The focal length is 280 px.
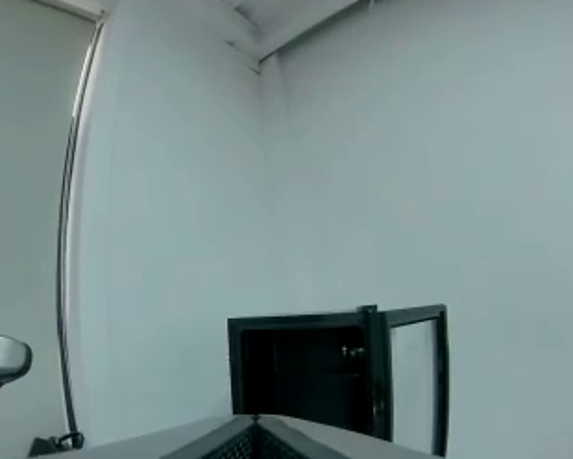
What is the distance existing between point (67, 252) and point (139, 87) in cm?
74.8

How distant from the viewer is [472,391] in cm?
91.2

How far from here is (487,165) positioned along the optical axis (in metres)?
1.053

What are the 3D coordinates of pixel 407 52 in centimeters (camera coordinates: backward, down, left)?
(-131.4, -90.8, -61.7)

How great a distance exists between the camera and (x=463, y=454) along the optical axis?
84.9cm

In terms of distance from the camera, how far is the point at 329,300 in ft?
4.409

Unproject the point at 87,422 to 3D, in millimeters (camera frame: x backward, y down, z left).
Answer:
(-609, 589, 625)

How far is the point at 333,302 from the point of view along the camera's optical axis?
52.49 inches

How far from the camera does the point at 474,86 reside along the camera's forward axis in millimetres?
1113

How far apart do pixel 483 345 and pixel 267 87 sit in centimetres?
183.9

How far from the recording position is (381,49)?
140.2cm

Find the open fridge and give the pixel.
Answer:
(313, 371)

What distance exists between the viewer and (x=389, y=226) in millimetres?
1261

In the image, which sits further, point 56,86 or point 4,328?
point 56,86

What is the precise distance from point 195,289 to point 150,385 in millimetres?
416

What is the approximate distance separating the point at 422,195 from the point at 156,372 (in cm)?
130.0

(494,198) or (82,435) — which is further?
(494,198)

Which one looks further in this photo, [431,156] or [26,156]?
[431,156]
